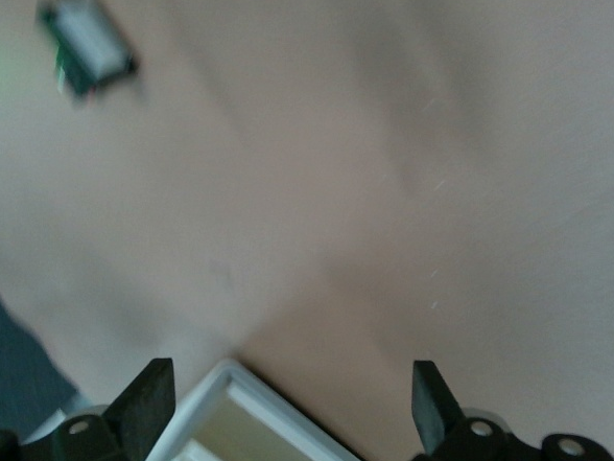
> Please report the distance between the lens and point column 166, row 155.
29.2cm
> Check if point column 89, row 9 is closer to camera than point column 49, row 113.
yes
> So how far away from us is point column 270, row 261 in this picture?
30.3cm
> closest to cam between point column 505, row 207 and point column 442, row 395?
point column 442, row 395
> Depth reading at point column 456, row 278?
23.6cm
